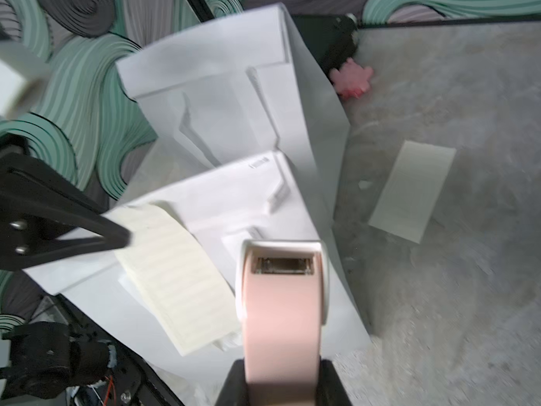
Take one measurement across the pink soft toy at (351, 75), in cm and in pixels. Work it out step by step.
Physical span ≈ 6.7 cm
Endpoints: (343, 63), (363, 93)
Span in the image = √((363 - 343)² + (93 - 63)²) = 36 px
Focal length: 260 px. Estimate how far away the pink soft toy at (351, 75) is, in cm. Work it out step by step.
Depth = focal length × physical span / span in the image = 260 × 6.7 / 36 = 48.4 cm
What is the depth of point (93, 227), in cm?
19.0
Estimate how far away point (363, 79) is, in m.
0.457
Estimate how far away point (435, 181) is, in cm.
36.6
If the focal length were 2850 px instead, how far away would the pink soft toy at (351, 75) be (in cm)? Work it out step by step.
Depth = focal length × physical span / span in the image = 2850 × 6.7 / 36 = 530.4 cm
